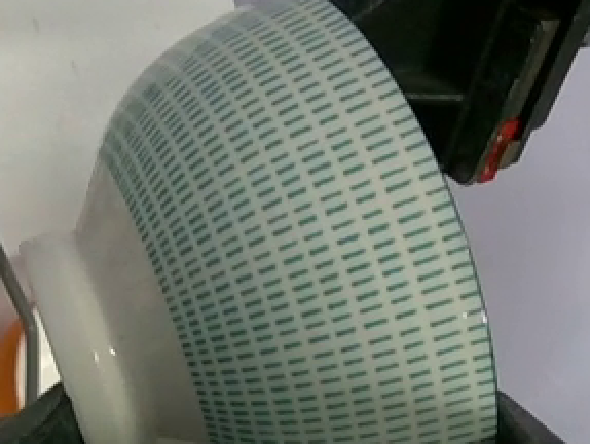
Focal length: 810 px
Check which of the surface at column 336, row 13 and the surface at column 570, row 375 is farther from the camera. The surface at column 570, row 375.
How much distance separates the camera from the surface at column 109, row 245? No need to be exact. Approximately 13 centimeters.
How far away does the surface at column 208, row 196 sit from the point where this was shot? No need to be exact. Approximately 12 centimeters.
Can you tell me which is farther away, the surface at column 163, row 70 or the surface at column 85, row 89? The surface at column 85, row 89.
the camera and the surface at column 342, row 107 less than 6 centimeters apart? No.
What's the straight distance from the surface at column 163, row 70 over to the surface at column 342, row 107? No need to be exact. Approximately 3 centimeters.
